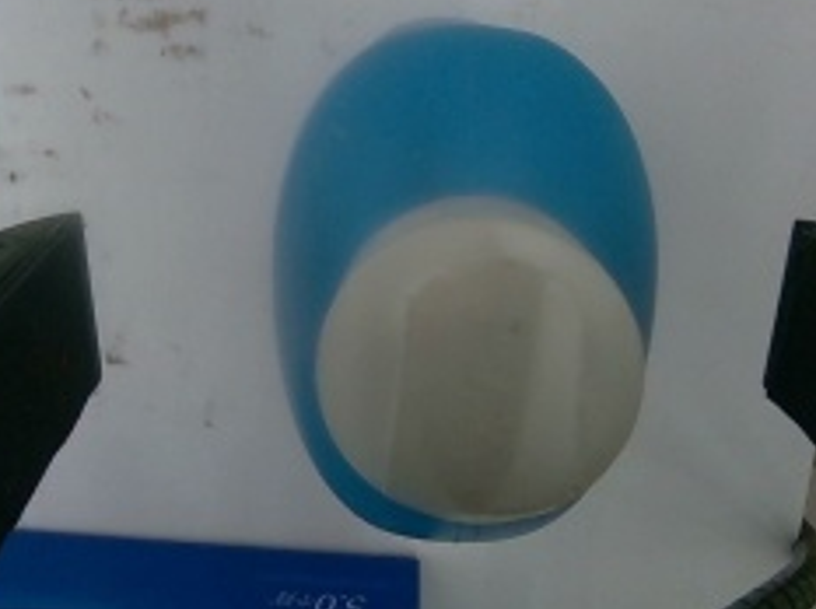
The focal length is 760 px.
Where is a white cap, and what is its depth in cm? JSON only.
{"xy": [478, 390], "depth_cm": 7.0}
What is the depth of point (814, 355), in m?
0.09
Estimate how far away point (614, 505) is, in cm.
27.9
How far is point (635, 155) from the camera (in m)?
0.25
